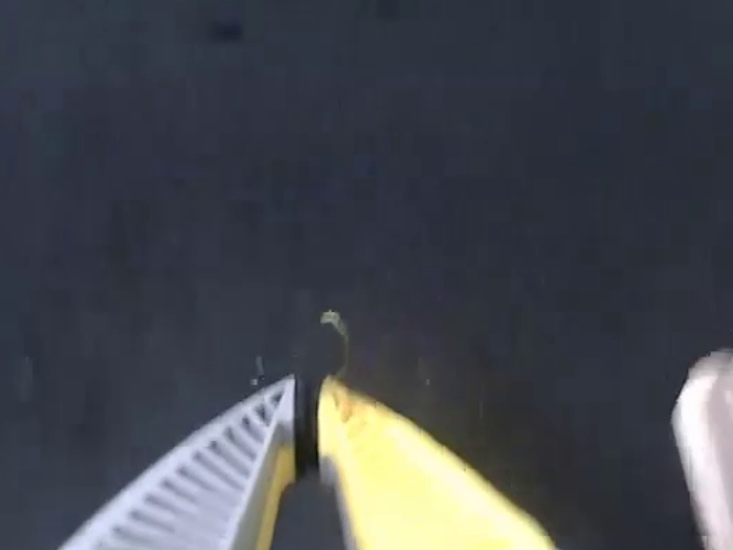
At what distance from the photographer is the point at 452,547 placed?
8.2 cm

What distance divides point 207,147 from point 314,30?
0.249ft

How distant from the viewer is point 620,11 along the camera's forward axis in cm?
27.8

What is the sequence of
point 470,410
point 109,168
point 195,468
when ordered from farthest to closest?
point 109,168 → point 470,410 → point 195,468

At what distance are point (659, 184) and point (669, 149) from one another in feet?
0.059

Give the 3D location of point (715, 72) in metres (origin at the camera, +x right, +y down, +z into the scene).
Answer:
(0.138, -0.080, 0.260)

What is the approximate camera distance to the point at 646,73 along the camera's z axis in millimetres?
259

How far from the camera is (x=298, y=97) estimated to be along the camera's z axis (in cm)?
25.3

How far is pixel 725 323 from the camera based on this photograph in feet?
0.666

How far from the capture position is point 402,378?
0.191 meters

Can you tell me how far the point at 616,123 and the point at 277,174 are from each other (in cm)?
12.9

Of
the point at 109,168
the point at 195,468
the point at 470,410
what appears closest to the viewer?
the point at 195,468

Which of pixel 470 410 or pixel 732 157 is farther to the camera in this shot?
pixel 732 157

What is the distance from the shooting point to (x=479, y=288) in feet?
0.679

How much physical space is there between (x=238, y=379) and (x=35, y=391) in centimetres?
6.2

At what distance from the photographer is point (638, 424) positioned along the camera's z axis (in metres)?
0.185

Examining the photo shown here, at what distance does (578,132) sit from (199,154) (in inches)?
5.61

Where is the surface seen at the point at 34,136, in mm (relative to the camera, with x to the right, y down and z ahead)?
(-129, -54, 242)

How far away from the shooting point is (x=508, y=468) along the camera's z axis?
0.178 m

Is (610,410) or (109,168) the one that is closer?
(610,410)

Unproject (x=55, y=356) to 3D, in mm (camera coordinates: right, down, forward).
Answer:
(-97, 25, 194)

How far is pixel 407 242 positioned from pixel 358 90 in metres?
0.076
